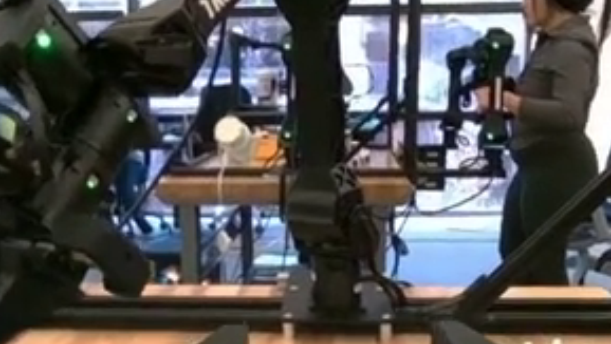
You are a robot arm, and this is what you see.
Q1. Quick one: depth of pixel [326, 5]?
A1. 0.685 metres.

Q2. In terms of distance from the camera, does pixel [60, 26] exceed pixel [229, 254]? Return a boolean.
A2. False

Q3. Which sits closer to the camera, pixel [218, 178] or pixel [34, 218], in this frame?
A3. Pixel [34, 218].

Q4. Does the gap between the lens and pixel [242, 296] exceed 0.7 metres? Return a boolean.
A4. True

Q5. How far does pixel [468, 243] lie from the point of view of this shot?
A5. 3.712 metres.

